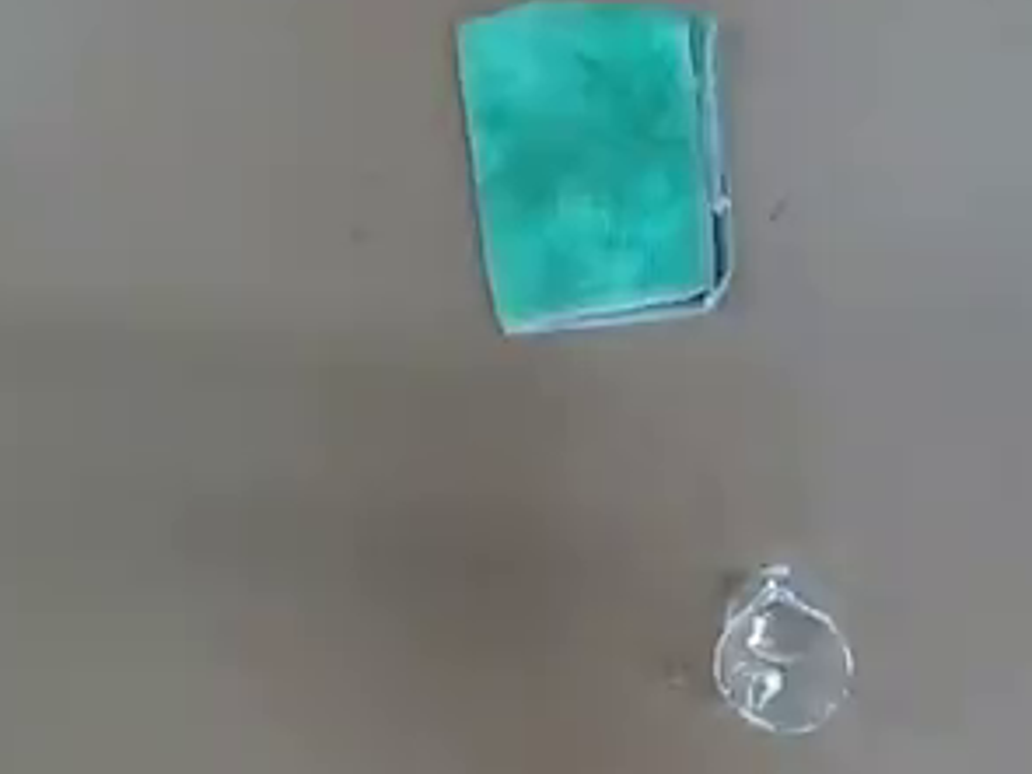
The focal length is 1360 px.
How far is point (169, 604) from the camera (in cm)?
68.4
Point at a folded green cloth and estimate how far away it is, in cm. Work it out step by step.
Location: (589, 169)
Endpoints: (581, 3), (617, 323)
Span in pixels = sqrt((617 - 581)^2 + (323 - 3)^2) = 322 px
Physical span: about 14.8 cm
Depth = focal length * physical span / span in pixels = 1360 * 14.8 / 322 = 62.5 cm
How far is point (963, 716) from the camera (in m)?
0.657
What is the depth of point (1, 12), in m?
0.659
